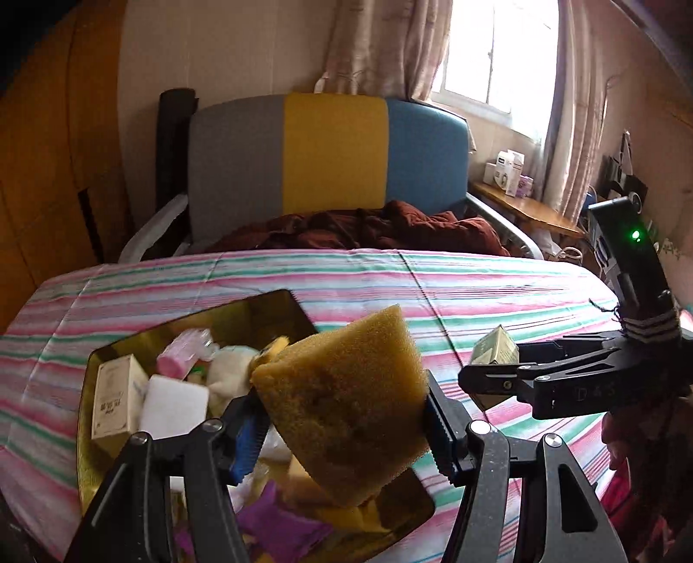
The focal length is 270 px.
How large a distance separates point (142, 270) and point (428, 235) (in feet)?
2.278

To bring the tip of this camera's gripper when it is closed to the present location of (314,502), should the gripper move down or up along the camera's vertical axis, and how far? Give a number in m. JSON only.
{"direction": "down", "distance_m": 0.116}

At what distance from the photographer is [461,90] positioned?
985 mm

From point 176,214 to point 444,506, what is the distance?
101.7 cm

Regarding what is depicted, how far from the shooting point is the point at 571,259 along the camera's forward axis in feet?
3.210

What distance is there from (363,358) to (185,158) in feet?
3.725

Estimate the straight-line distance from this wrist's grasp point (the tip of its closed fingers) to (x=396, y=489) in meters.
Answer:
0.134

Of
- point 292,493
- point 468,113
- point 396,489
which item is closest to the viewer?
point 292,493

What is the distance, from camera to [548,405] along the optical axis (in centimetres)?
8.7

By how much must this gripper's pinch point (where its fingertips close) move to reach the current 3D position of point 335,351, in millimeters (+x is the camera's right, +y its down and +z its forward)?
(-3, -19, -43)

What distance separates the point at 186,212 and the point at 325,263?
775 millimetres

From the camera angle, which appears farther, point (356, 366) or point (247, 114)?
point (247, 114)

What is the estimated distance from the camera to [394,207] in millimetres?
820

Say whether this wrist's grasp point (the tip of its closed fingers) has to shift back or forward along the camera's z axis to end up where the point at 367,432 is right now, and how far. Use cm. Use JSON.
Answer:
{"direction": "back", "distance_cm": 4.3}

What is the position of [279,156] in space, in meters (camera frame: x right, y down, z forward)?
(-0.231, -0.519, 0.819)

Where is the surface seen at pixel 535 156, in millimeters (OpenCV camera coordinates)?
(1202, -927, 1167)

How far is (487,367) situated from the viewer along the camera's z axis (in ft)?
0.459

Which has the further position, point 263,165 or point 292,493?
point 263,165

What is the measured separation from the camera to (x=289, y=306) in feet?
1.029

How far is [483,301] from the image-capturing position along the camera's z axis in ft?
1.364

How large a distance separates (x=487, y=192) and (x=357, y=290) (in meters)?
1.082

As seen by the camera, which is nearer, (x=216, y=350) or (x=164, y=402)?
(x=164, y=402)

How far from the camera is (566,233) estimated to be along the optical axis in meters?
0.895

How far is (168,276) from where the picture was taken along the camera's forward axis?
40.4cm

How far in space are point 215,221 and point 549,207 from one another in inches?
71.18

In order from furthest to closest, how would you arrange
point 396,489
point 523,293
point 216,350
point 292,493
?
point 523,293
point 216,350
point 396,489
point 292,493

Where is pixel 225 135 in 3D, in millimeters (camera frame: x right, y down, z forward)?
(-431, -608, 753)
